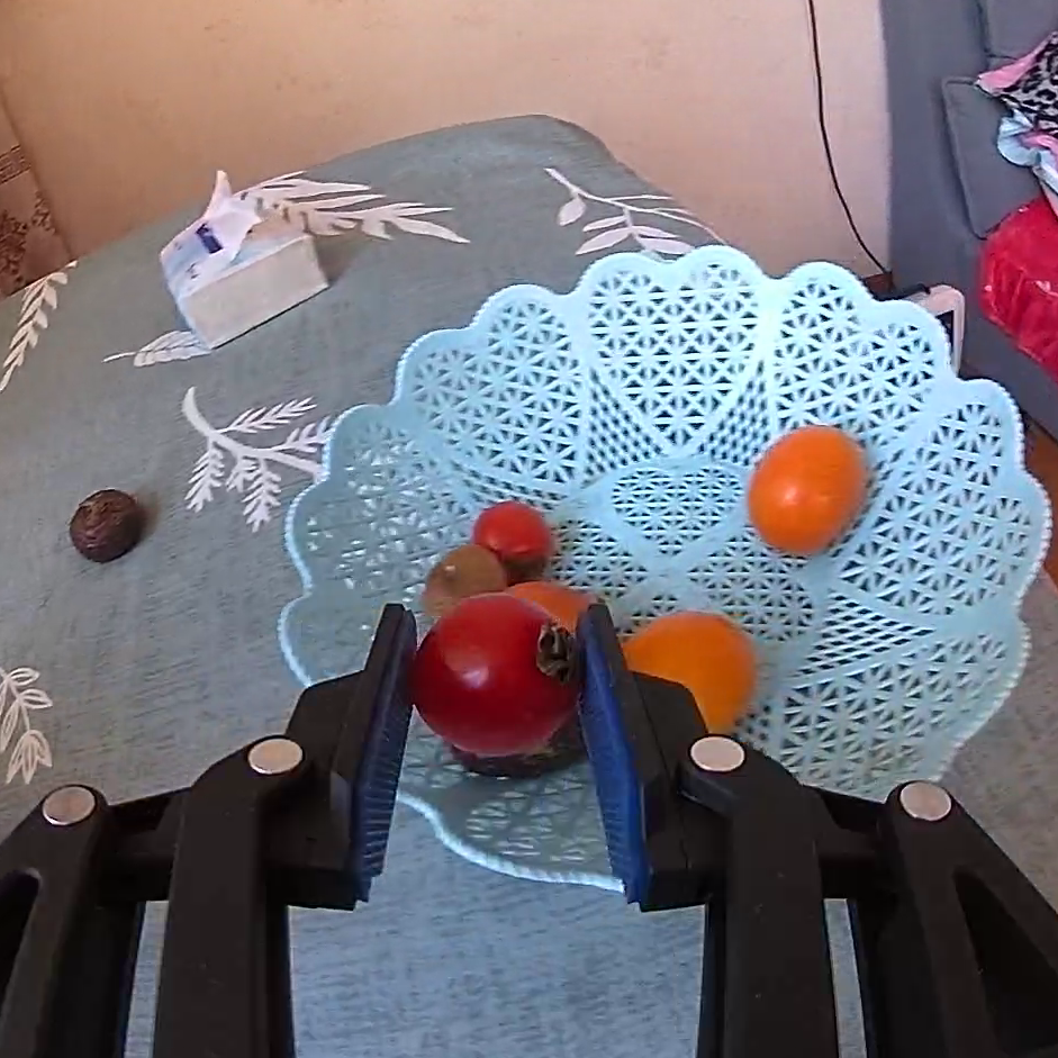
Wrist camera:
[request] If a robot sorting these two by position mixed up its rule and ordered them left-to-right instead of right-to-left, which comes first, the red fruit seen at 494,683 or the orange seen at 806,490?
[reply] the red fruit
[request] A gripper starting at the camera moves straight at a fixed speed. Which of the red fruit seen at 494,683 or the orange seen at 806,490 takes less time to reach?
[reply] the red fruit
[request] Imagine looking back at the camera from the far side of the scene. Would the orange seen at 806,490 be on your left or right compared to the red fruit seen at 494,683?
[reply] left
